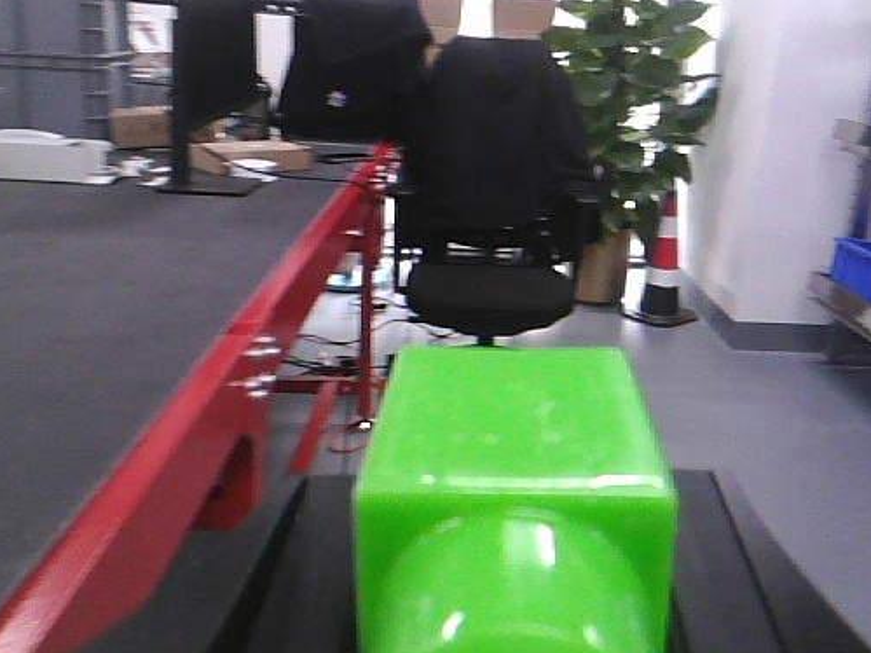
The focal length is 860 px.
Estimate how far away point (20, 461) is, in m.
0.688
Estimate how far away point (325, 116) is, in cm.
300.0
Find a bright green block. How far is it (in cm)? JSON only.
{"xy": [514, 446], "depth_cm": 9.3}
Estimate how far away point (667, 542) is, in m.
0.088
